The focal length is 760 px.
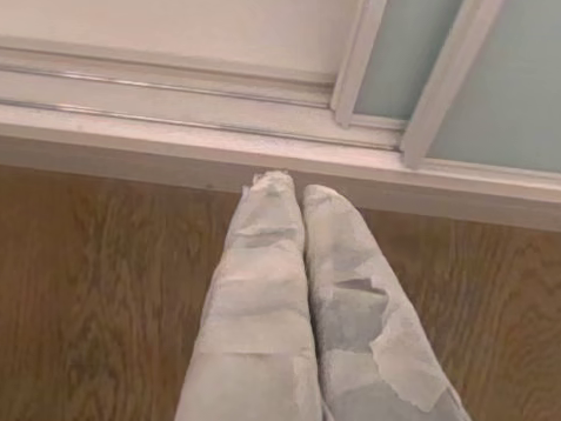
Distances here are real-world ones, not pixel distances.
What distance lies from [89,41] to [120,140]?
0.373 feet

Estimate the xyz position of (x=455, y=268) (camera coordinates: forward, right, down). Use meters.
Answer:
(0.773, 0.174, 0.059)

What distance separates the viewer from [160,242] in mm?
746

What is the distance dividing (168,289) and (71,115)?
0.195m

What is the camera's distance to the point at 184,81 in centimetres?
75.5

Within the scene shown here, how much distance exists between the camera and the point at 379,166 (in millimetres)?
739

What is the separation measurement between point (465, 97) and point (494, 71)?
0.126ft

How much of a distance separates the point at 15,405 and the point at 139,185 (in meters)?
0.250

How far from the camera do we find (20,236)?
733 mm

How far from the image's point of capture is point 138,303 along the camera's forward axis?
28.14 inches

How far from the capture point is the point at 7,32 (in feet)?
2.482

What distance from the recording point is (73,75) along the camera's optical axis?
0.746 m

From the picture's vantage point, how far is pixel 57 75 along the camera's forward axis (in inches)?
29.35

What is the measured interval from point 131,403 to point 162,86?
1.019 feet

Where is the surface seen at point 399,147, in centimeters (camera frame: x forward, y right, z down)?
(74.5, 11.2, -6.0)

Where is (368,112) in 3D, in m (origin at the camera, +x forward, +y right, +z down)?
(0.733, 0.082, -0.093)

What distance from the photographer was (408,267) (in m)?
0.765

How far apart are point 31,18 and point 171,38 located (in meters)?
0.146
